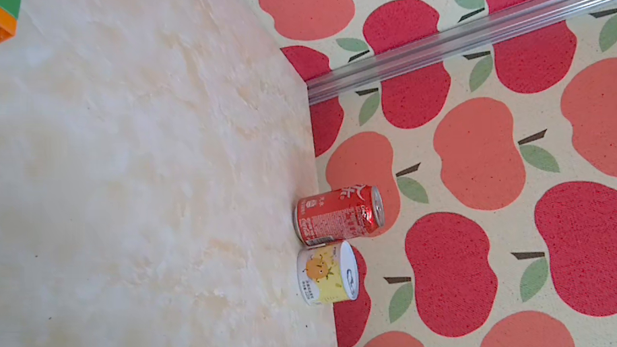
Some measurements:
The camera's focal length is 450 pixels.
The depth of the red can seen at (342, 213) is 60 cm.
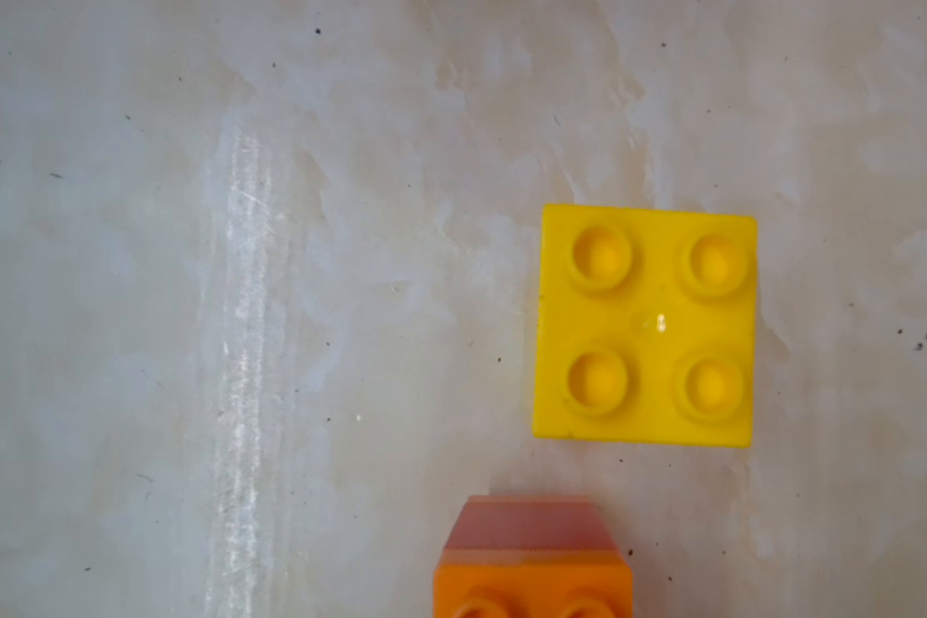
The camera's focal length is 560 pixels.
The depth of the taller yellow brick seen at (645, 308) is 8 cm.
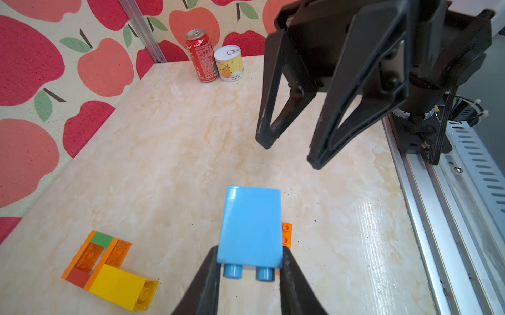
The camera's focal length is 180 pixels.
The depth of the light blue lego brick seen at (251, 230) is 8 cm.
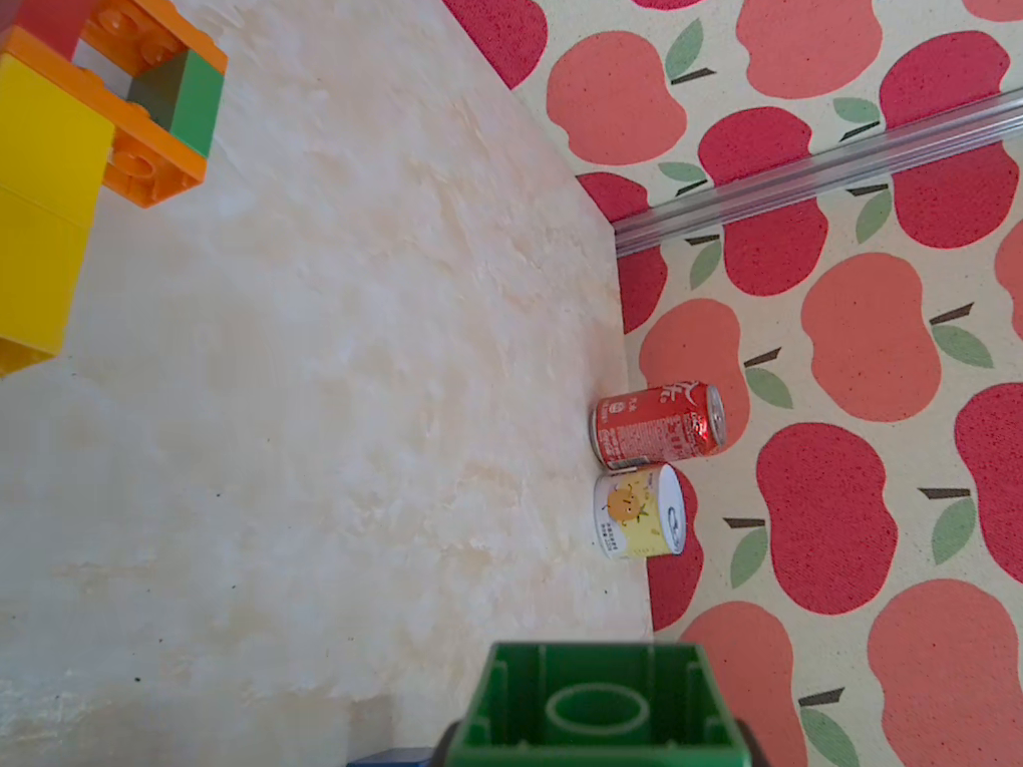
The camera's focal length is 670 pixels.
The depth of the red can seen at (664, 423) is 60 cm.
